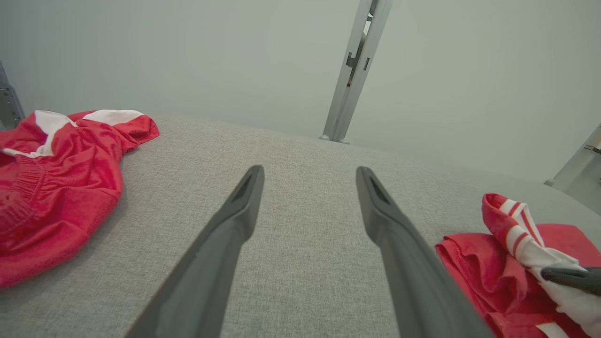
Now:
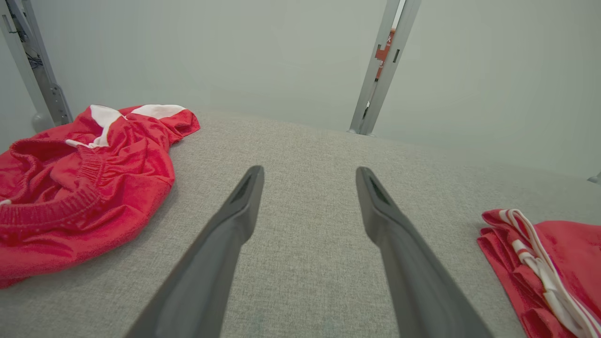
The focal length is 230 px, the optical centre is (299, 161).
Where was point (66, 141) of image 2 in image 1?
[4, 150]
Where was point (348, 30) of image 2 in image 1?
[319, 37]
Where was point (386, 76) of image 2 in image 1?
[357, 83]
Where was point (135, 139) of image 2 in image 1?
[83, 147]
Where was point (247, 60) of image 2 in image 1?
[217, 64]
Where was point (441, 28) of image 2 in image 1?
[408, 39]
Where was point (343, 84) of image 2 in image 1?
[315, 90]
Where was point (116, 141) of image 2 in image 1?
[61, 150]
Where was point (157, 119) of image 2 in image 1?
[111, 125]
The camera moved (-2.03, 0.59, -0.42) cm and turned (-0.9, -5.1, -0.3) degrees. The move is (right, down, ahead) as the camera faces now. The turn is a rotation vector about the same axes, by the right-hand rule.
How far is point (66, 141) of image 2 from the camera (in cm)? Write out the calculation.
In image 1: (4, 150)
Lens distortion: too large to triangulate
Depth ≈ 23.1 cm
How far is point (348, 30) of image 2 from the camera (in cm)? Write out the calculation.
In image 1: (319, 37)
Lens distortion: small
Without the rotation = (319, 37) rotated by (0.9, 5.1, 0.3) degrees = (341, 31)
Disparity in x = 341 - 348 = -7 px, too small to triangulate
Depth ≈ 60.1 cm
